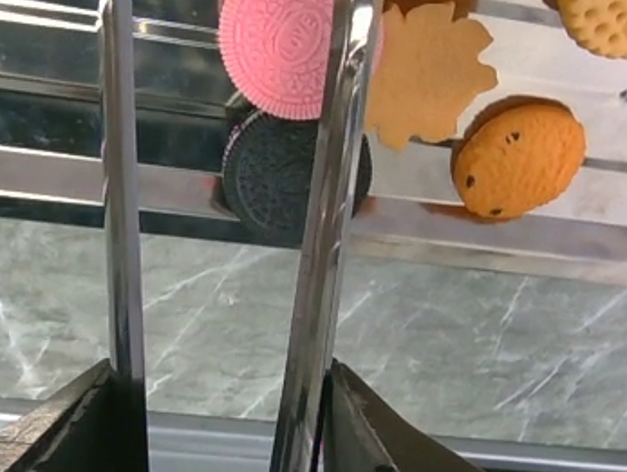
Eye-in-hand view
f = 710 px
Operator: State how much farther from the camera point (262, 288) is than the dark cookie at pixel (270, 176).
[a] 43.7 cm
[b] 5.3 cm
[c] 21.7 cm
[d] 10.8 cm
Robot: b
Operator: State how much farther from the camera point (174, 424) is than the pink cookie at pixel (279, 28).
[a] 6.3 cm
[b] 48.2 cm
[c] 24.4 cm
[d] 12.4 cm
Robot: d
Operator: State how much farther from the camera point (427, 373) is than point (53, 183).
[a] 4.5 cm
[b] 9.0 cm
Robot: b
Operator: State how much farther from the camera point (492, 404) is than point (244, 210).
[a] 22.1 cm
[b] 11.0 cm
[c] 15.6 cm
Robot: b
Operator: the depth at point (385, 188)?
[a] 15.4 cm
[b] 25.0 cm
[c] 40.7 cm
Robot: b
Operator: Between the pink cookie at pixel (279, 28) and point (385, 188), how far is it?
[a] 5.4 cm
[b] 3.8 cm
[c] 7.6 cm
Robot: c
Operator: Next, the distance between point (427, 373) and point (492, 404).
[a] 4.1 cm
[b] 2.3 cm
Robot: a
